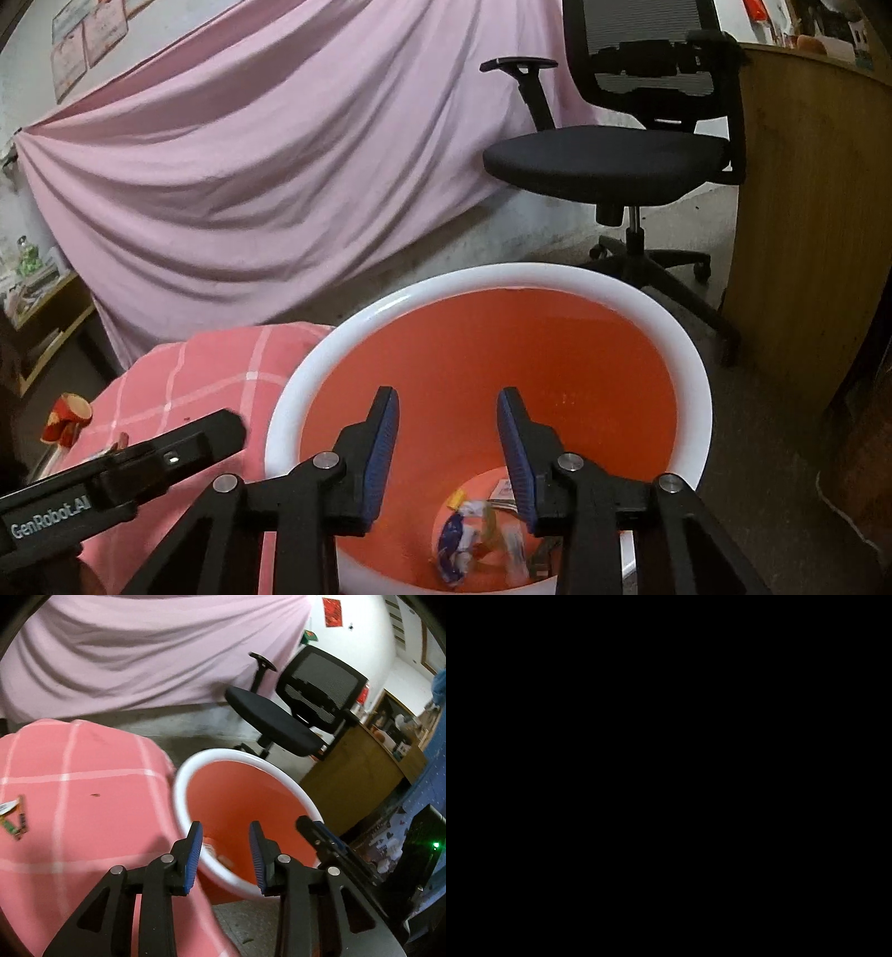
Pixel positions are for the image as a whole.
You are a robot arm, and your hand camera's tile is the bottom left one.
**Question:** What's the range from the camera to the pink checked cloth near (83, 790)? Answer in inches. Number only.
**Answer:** 5

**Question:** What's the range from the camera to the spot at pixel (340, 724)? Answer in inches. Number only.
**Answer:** 27

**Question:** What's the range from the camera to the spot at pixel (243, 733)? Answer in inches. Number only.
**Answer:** 55

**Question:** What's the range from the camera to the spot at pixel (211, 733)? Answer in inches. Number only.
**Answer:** 50

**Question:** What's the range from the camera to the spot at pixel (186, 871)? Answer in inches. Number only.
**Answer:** 3

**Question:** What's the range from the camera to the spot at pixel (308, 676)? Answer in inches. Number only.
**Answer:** 29

